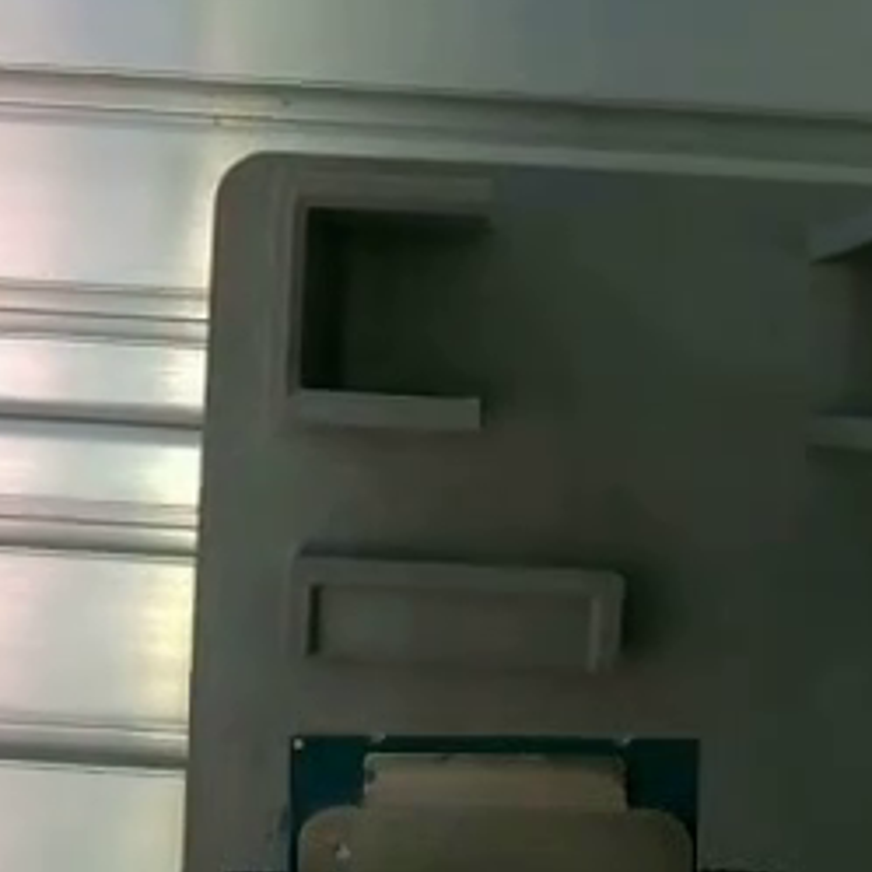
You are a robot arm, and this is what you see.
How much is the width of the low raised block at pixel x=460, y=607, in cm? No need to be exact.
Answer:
About 2 cm.
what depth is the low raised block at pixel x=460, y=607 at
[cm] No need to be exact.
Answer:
About 24 cm.
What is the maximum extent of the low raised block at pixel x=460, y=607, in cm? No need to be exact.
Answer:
About 6 cm.
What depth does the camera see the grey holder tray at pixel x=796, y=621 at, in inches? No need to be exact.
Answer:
About 10 in.
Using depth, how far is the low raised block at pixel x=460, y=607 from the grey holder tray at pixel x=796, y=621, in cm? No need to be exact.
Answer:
About 6 cm.
